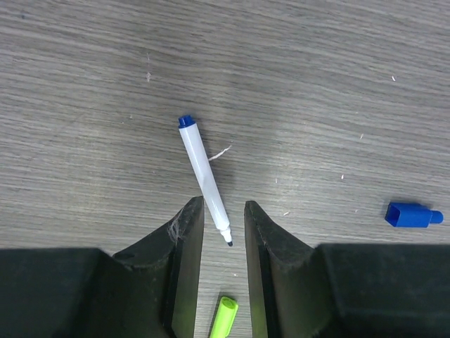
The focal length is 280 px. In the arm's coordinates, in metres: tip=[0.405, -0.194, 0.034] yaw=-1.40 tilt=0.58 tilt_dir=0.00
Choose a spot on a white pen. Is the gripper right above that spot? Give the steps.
White pen: at (188, 128)
Going straight down, the gripper lands at: (218, 191)
Gap right in the picture ≈ -0.017 m
Gap up in the picture ≈ 0.037 m
Picture right, in the arm's axes = (cos(yaw), sin(yaw)) = (cos(-1.40), sin(-1.40)) = (0.170, -0.985)
Picture up, in the arm's axes = (-sin(yaw), cos(yaw)) = (0.985, 0.170)
Move = gap right · picture right + gap up · picture up = -0.017 · (0.170, -0.985) + 0.037 · (0.985, 0.170) = (0.034, 0.023) m
Goal = tip + move = (0.405, -0.194) + (0.034, 0.023) = (0.439, -0.171) m
Distance to move = √(0.034² + 0.023²) = 0.041 m
Lined up (within 0.02 m)? 0.041 ≥ 0.02, so no
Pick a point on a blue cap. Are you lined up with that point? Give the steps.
Blue cap: at (402, 215)
Going straight down, the gripper lands at: (218, 191)
Gap right in the picture ≈ 0.117 m
Gap up in the picture ≈ -0.017 m
Picture right, in the arm's axes = (cos(yaw), sin(yaw)) = (cos(-1.40), sin(-1.40)) = (0.170, -0.985)
Picture up, in the arm's axes = (-sin(yaw), cos(yaw)) = (0.985, 0.170)
Move = gap right · picture right + gap up · picture up = 0.117 · (0.170, -0.985) + (-0.017) · (0.985, 0.170) = (0.003, -0.118) m
Goal = tip + move = (0.405, -0.194) + (0.003, -0.118) = (0.408, -0.312) m
Distance to move = √(0.003² + (-0.118)²) = 0.118 m
Lined up (within 0.02 m)? 0.118 ≥ 0.02, so no
